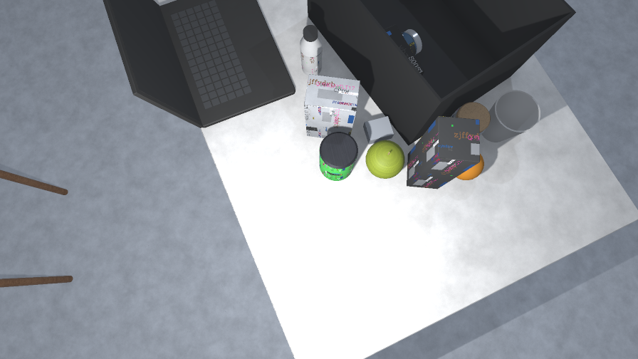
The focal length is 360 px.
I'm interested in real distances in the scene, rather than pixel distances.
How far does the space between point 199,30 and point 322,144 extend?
44.2 cm

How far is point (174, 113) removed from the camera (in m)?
0.702

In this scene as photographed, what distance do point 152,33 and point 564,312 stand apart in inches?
69.32

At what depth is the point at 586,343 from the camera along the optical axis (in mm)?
1452

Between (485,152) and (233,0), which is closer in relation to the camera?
(485,152)

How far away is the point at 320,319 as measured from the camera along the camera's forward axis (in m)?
0.716

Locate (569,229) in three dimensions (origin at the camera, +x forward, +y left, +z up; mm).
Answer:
(757, -528, -104)

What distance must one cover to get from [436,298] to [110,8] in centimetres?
81.8

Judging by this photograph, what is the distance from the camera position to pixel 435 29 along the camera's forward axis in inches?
33.97

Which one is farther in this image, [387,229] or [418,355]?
[418,355]

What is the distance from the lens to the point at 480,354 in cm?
144.3

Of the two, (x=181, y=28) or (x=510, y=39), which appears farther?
(x=181, y=28)

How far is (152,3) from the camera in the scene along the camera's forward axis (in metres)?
0.834

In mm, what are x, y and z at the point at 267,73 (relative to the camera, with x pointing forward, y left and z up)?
(827, 119, 243)

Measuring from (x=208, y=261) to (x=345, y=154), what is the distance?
1.071 metres

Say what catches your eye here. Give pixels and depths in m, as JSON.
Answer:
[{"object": "laptop", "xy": [199, 57], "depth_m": 0.835}, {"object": "box", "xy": [443, 152], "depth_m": 0.574}, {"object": "bottle", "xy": [311, 50], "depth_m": 0.743}]

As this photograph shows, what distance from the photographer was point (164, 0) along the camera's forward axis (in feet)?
2.906

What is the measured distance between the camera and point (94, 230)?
1558 millimetres
